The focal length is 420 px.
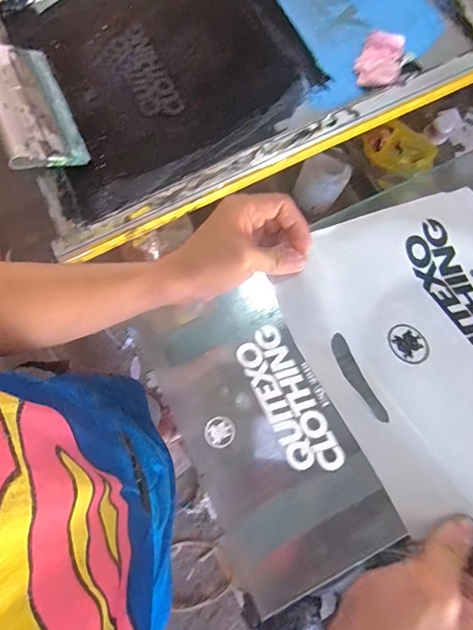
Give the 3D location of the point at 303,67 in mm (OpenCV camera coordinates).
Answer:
(105, -394, 647)

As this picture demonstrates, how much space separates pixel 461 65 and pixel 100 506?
731mm

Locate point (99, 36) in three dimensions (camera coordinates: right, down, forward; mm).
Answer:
(-235, -476, 659)

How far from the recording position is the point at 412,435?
0.350 metres

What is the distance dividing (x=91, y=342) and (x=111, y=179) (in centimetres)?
91.0

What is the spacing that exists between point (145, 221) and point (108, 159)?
0.133 meters

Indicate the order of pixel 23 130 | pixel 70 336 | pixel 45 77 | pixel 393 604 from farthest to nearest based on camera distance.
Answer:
1. pixel 45 77
2. pixel 23 130
3. pixel 70 336
4. pixel 393 604

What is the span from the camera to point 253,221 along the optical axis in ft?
1.120

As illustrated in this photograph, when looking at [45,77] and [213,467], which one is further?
[213,467]

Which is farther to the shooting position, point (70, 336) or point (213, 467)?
point (213, 467)

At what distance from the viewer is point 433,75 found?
2.012 ft

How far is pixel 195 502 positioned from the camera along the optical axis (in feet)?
4.429

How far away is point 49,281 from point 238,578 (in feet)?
4.103

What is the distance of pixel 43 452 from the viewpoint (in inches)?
11.15

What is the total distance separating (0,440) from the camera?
9.35 inches

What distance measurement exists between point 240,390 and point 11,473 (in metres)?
1.139

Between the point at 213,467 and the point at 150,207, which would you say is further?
the point at 213,467

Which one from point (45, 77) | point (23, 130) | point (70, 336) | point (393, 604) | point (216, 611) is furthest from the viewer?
point (216, 611)

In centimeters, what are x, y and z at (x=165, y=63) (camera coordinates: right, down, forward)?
(-11.9, -42.1, 65.9)

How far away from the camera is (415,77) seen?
61.4cm

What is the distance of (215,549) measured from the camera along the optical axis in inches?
52.22

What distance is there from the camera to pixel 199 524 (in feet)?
4.393

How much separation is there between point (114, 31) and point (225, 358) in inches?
37.87
